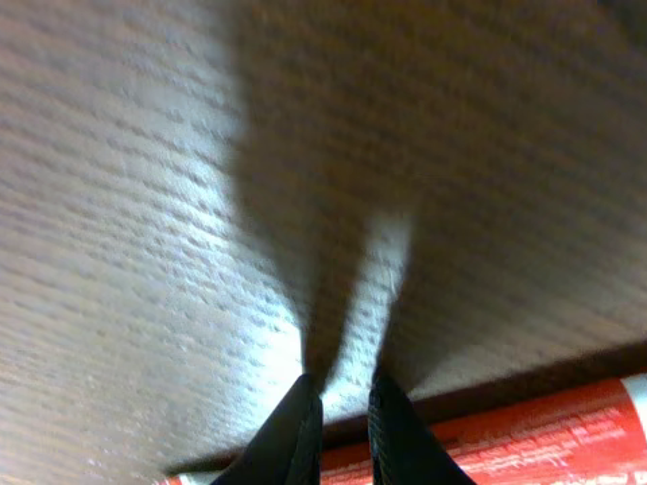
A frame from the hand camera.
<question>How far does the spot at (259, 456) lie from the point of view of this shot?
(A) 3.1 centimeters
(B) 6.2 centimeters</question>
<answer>(B) 6.2 centimeters</answer>
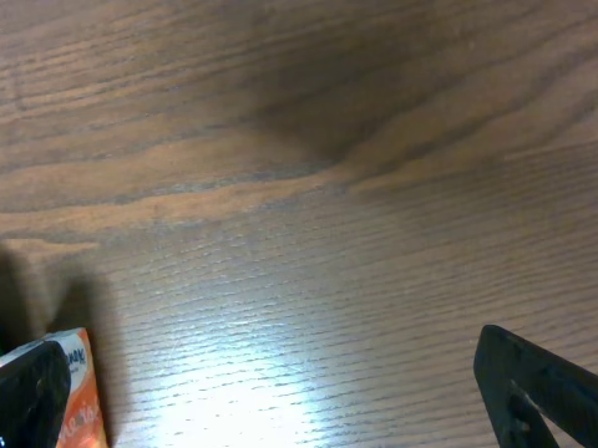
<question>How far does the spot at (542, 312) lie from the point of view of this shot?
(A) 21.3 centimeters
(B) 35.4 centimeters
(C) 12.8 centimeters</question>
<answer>(A) 21.3 centimeters</answer>
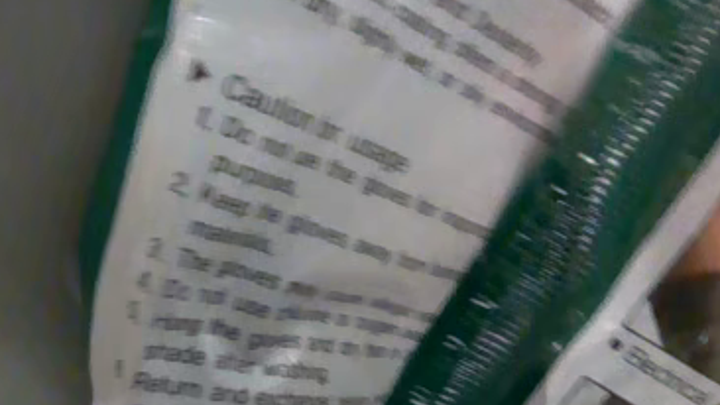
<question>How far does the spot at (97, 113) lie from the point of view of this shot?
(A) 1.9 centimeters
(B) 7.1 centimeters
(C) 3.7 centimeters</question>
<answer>(B) 7.1 centimeters</answer>
